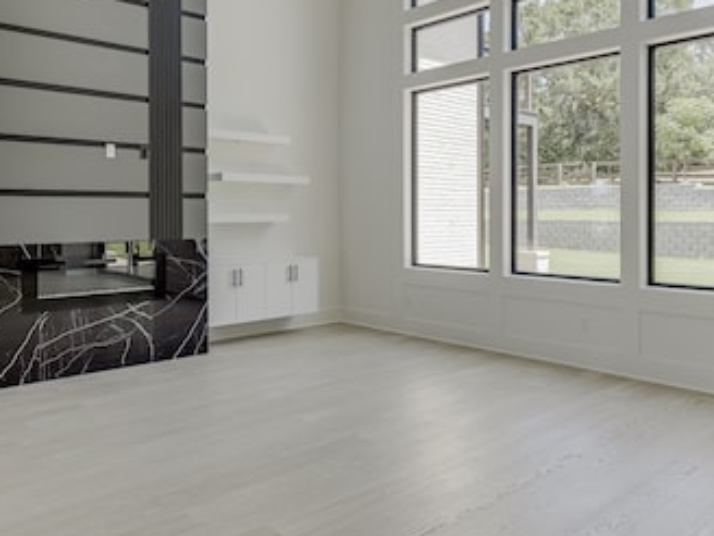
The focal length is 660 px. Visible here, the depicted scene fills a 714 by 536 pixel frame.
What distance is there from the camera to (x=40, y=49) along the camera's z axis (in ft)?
16.7

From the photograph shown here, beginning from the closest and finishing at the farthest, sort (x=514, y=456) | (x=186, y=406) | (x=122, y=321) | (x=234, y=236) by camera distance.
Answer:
(x=514, y=456)
(x=186, y=406)
(x=122, y=321)
(x=234, y=236)

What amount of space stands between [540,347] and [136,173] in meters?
3.92

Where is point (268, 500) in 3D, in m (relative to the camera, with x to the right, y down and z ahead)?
(-0.41, 1.06, 3.12)

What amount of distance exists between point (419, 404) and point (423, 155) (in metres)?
3.32

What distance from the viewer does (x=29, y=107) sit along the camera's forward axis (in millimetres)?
5058

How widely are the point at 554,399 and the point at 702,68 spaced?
9.03 feet

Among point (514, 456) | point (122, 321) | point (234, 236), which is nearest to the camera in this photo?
point (514, 456)

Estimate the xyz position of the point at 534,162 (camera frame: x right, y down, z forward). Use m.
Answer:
(1.67, -1.01, 6.18)

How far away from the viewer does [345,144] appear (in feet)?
25.3

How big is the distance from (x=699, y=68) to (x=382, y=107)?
3.27 meters

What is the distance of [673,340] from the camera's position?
5142mm

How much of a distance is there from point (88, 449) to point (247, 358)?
2.35 meters

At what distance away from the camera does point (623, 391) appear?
16.4ft

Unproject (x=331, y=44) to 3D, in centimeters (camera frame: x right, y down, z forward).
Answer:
(-30, -265, 756)

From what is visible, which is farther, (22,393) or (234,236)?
(234,236)

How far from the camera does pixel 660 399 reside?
4.78 m

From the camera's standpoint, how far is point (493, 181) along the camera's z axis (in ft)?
20.9

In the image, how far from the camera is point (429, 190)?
23.4 feet

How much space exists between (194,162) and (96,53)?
1286 mm

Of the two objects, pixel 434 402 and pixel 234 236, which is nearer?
pixel 434 402

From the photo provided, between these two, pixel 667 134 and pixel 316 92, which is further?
pixel 316 92

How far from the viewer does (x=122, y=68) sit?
18.2ft
